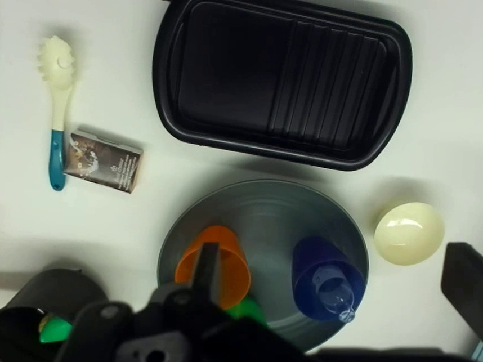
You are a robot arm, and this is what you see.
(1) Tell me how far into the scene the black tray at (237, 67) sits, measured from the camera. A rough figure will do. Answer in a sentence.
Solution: The distance from the camera to the black tray at (237, 67) is 42cm.
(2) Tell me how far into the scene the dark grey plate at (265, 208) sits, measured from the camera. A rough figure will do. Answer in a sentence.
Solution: The distance from the camera to the dark grey plate at (265, 208) is 49cm.
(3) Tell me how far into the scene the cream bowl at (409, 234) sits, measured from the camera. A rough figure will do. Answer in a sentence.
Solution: The distance from the camera to the cream bowl at (409, 234) is 49cm.
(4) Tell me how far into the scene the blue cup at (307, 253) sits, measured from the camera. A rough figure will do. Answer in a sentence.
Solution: The distance from the camera to the blue cup at (307, 253) is 46cm.
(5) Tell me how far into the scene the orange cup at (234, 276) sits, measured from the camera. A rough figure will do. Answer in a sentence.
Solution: The distance from the camera to the orange cup at (234, 276) is 45cm.
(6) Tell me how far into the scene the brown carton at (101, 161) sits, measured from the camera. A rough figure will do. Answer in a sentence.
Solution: The distance from the camera to the brown carton at (101, 161) is 44cm.
